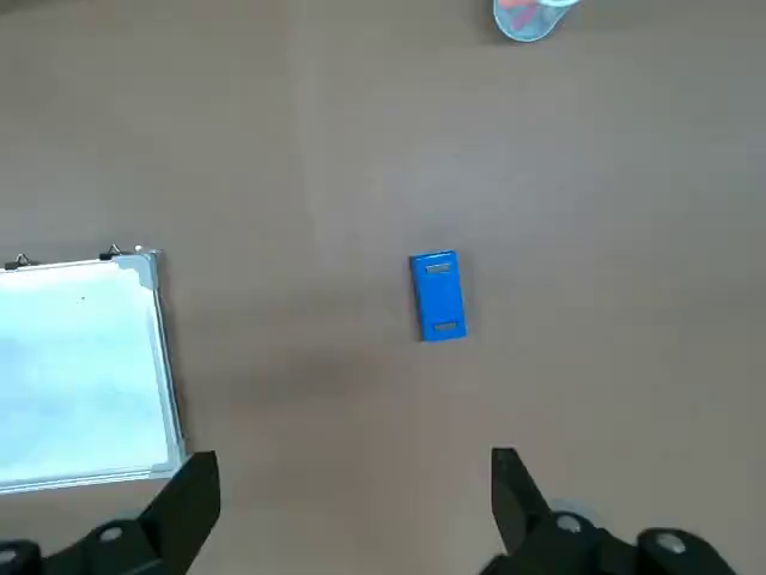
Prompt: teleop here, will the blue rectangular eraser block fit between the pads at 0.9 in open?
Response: No

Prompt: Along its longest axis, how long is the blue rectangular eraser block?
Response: 4.3 in

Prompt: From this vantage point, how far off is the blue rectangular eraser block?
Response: 22.1 in

